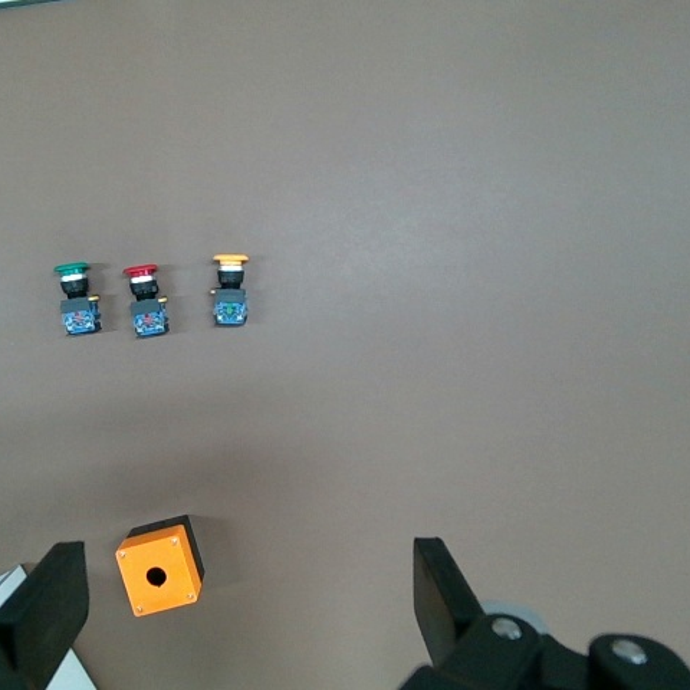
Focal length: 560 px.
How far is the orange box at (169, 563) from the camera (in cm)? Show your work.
True size ≈ 8.5 cm
Opposite edges: (123, 577), (199, 555)
Size in the image = √((199 − 123)² + (577 − 555)²) = 79 px
Depth = focal length × true size ÷ size in the image = 560 × 8.5 ÷ 79 = 60.3 cm
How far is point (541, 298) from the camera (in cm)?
64.0
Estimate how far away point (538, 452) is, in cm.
65.5
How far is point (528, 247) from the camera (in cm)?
63.6
